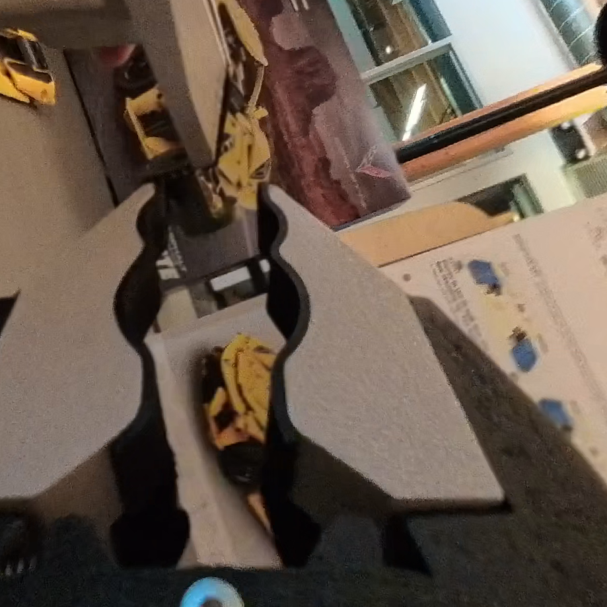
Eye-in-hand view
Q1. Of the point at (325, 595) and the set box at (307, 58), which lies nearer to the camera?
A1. The point at (325, 595).

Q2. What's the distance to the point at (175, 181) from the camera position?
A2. Approx. 13.7 centimetres.

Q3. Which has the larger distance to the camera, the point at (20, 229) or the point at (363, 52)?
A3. The point at (363, 52).

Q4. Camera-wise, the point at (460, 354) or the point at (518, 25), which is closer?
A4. The point at (460, 354).

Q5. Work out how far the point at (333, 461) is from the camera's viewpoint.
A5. Approx. 7.1 centimetres.

